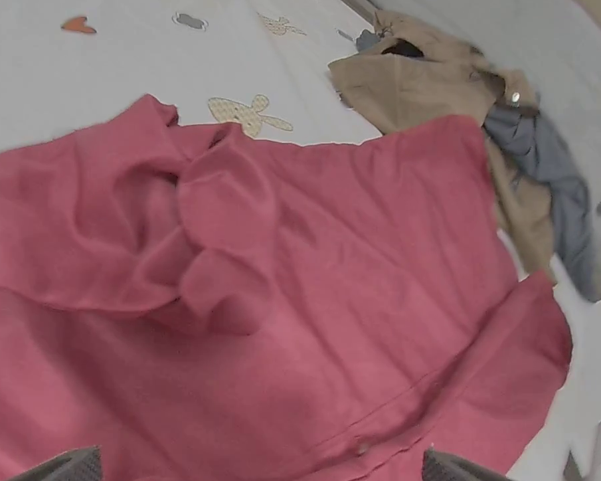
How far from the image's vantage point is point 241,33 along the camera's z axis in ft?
1.264

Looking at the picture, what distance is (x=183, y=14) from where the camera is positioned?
42.0cm

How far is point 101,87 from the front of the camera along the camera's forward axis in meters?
0.333

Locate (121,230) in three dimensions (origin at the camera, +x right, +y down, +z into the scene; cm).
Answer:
(-12.2, -0.9, 21.7)

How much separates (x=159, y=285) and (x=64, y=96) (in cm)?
29.4

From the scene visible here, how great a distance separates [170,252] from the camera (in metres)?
0.213

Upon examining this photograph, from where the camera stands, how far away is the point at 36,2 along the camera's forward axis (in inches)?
15.52

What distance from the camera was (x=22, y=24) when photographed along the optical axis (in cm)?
41.2

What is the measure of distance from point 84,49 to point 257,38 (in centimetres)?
23.9

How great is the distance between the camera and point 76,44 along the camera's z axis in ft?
1.294

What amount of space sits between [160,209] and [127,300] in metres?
0.076

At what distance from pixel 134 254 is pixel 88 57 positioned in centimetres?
33.4

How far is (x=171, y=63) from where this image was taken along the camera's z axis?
35.1cm

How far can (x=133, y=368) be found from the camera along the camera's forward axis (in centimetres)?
17.3

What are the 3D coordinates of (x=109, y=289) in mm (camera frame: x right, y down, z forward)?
(-119, 29, 194)

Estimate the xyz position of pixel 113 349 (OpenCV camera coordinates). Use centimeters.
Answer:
(-10.9, 6.2, 17.6)
